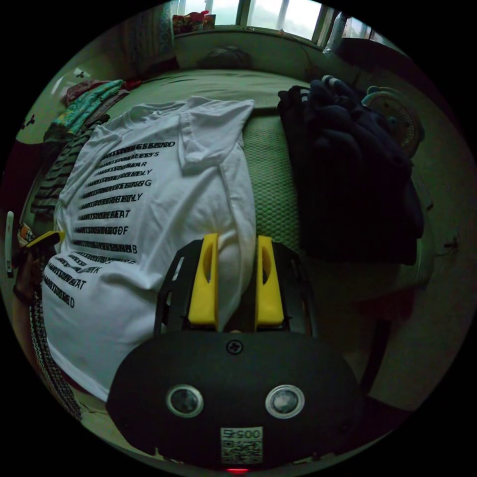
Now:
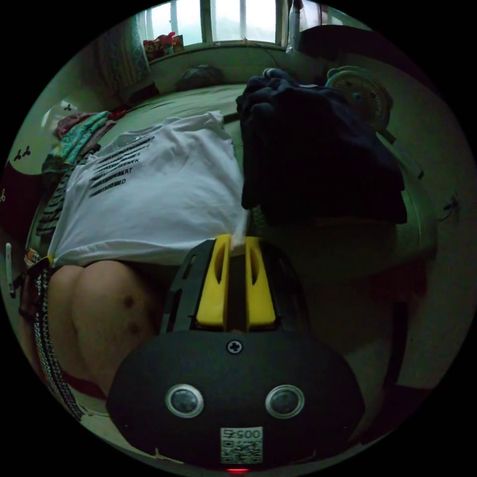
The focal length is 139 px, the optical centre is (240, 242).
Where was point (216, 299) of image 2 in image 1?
moved
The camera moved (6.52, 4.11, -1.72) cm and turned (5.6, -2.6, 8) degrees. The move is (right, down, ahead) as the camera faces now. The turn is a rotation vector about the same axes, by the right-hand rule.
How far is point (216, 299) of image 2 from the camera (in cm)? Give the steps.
Same point in image 1: it moved, so can't triangulate
Depth by eye ≈ 6.9 cm
